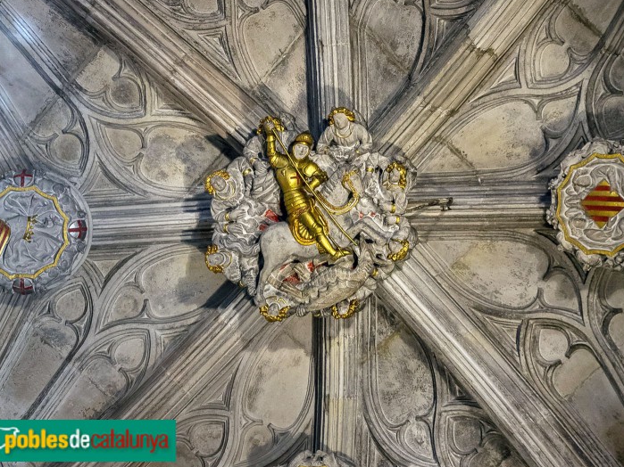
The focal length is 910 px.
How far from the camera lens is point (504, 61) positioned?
783cm

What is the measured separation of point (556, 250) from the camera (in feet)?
25.7

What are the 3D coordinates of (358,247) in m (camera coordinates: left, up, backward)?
(-0.38, -0.11, -7.36)

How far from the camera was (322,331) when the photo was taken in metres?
8.23

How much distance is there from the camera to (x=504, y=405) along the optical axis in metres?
7.78

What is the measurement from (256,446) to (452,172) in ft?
10.2

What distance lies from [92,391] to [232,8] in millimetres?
3733

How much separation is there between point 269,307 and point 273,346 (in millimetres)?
1162

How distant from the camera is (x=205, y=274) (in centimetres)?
851

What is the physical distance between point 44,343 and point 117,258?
1038 mm

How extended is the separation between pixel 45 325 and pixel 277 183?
109 inches

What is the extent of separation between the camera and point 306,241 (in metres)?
7.41

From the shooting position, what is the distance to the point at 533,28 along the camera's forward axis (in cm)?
769

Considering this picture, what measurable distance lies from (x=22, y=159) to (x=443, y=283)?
13.3 ft

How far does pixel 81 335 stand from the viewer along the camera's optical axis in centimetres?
850

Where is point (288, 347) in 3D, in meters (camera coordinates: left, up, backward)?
(0.22, -1.06, -8.46)

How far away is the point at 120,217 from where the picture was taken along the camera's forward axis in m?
8.50

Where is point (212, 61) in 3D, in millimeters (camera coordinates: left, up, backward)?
(887, 1546, -8142)
